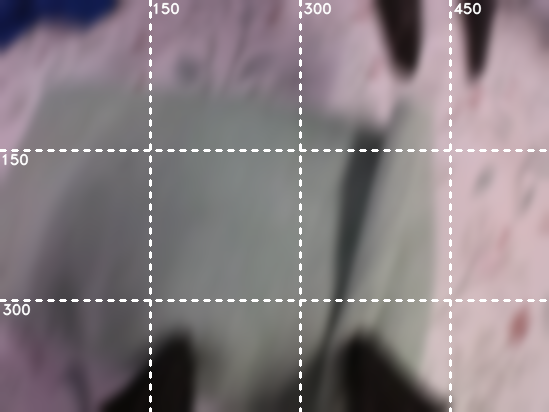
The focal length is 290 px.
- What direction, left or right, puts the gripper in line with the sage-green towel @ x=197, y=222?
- Pretty sure it's left.
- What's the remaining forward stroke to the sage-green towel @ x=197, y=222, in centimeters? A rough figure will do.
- I'd say 3 cm.
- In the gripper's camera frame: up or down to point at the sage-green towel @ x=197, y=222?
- Nudge it up.
